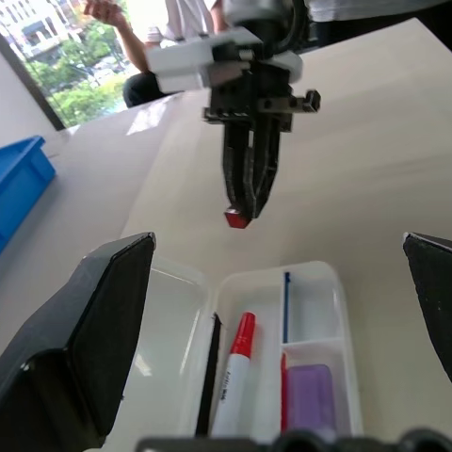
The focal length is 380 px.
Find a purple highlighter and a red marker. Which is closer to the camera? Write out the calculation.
Purple highlighter: pixel (311, 409), depth ≈ 19.0 cm
Red marker: pixel (234, 381), depth ≈ 21.9 cm
Comparison: 19.0 < 21.9
Closer: purple highlighter
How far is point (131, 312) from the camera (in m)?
0.08
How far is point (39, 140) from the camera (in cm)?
57.7
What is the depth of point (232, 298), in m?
0.27
